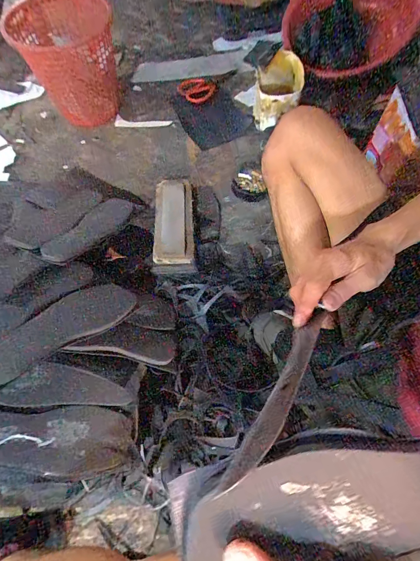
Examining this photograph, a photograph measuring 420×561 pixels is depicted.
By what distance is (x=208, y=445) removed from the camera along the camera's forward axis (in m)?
0.524

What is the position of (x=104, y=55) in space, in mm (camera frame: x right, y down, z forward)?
(-254, -544, 796)

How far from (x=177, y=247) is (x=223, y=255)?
106 millimetres

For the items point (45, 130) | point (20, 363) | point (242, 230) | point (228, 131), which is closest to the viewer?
point (20, 363)

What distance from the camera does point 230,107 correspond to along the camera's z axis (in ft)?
2.955

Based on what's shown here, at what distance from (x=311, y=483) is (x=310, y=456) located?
17mm

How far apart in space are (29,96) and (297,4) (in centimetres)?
81.9

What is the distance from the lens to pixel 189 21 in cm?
88.7

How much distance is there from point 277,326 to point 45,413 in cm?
41.6

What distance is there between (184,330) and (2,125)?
34.10 inches

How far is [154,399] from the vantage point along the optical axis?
0.558m

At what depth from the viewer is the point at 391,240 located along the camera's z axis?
38.2cm

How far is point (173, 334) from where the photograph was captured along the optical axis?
621mm

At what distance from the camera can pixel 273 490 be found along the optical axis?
0.642 ft

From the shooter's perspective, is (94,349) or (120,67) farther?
(120,67)

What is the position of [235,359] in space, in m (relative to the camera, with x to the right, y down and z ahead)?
(0.047, 0.142, 0.593)

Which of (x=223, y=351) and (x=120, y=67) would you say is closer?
(x=223, y=351)

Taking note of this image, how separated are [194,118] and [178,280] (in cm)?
48.6

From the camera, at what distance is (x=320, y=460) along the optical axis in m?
0.200

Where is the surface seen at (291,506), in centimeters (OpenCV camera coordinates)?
(4.9, 13.5, 19.7)

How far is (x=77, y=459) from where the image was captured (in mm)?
511

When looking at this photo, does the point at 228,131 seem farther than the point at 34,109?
No

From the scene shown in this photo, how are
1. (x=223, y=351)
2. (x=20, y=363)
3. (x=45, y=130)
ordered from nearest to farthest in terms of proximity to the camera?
(x=20, y=363)
(x=223, y=351)
(x=45, y=130)
